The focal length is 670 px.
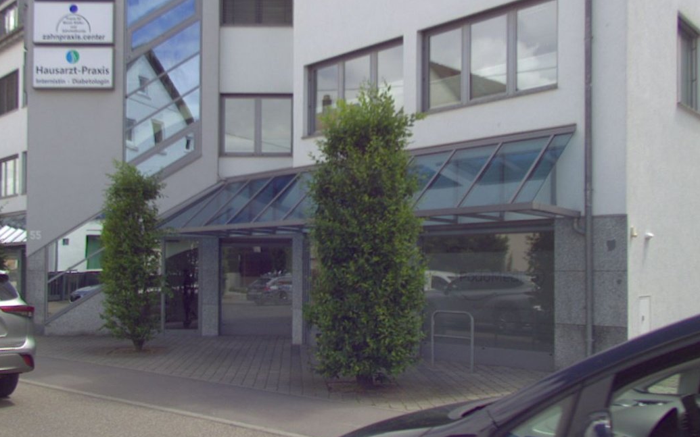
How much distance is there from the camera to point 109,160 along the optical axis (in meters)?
16.3

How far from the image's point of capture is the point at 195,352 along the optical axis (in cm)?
1320

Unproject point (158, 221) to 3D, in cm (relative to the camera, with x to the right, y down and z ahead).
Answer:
(-387, 4, 1339)

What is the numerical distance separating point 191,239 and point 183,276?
4570 millimetres

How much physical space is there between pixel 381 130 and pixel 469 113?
129 inches

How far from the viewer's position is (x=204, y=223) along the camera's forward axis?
55.3 feet

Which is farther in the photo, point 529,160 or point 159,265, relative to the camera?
point 159,265

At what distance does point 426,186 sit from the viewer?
955 cm

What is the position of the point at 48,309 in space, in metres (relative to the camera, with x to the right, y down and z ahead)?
(-3.62, 1.05, 7.77)

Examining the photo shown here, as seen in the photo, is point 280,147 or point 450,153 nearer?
point 450,153

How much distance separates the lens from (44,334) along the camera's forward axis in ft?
25.3

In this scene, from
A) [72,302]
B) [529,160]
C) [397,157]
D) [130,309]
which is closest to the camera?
[397,157]

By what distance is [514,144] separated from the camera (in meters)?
11.8

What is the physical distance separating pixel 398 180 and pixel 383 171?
0.98ft

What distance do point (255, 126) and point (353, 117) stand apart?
1003cm

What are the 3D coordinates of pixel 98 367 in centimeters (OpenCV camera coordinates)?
(-429, 247, 1106)

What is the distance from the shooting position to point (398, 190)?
362 inches

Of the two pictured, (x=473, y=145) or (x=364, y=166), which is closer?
(x=364, y=166)

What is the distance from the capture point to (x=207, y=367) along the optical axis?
1127 centimetres

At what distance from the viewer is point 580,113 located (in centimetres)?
1084

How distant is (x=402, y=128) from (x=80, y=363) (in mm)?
7081

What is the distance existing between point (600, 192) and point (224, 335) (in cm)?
971

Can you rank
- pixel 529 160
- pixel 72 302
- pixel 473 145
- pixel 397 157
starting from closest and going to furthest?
pixel 397 157, pixel 529 160, pixel 473 145, pixel 72 302
